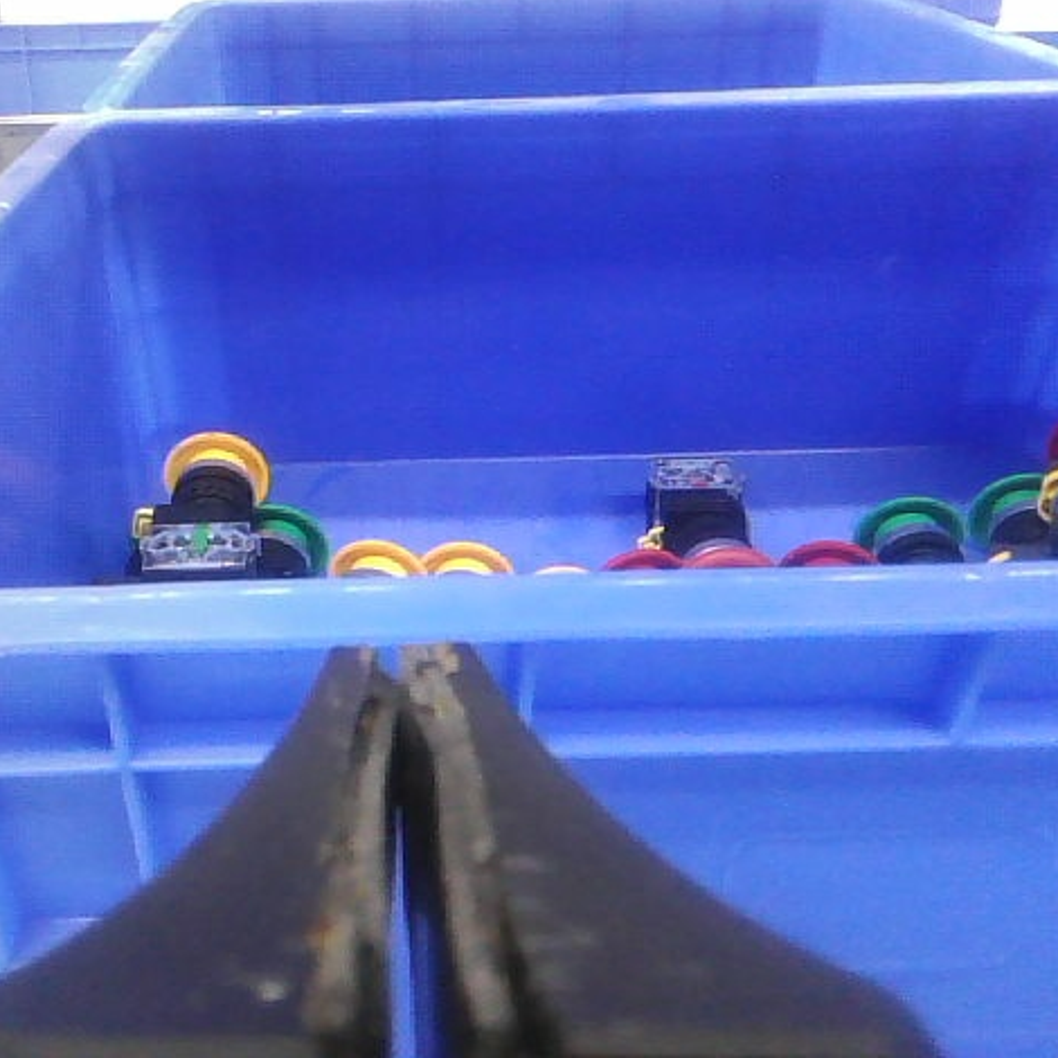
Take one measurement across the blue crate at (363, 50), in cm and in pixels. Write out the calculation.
Physical span ≈ 41.8 cm
Opposite edges: (130, 57), (992, 33)
Apparent span = √((992 - 130)² + (57 - 33)²) = 862 px
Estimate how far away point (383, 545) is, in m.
0.395
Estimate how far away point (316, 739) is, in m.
0.095
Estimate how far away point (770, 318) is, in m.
0.475
